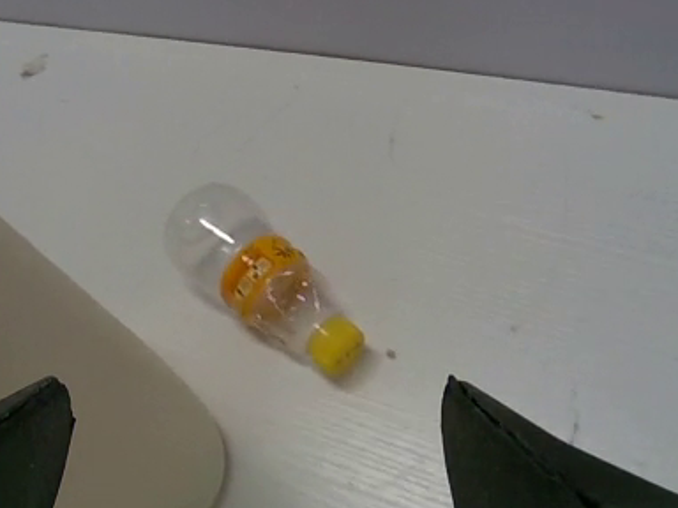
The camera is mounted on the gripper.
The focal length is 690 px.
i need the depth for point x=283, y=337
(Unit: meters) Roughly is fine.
0.40

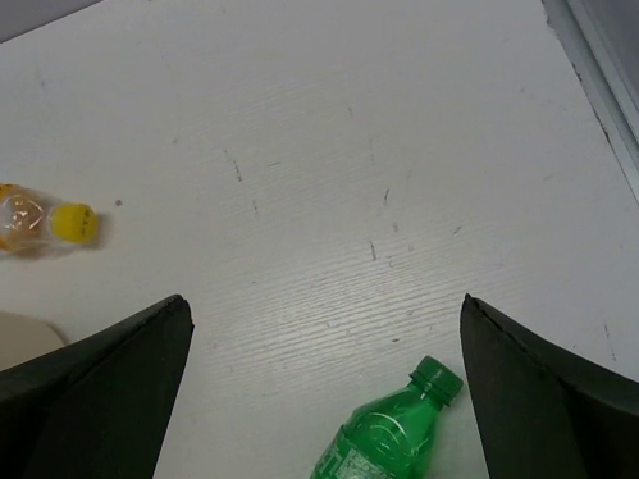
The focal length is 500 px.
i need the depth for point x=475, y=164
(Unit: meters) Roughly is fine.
0.37

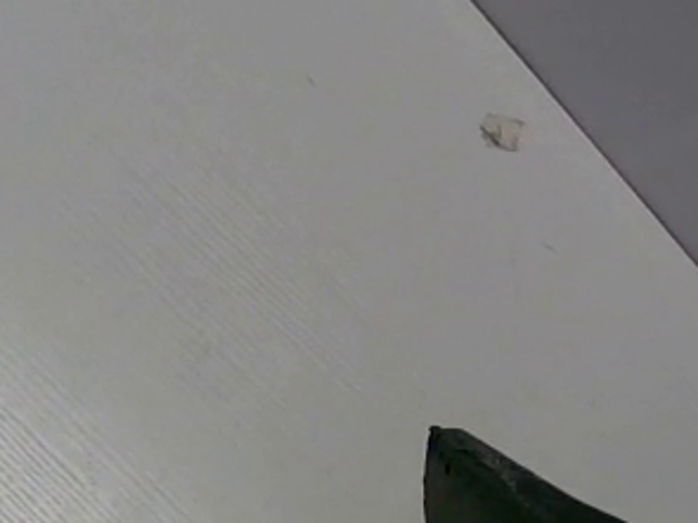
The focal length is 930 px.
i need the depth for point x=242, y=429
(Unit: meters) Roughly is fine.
0.41

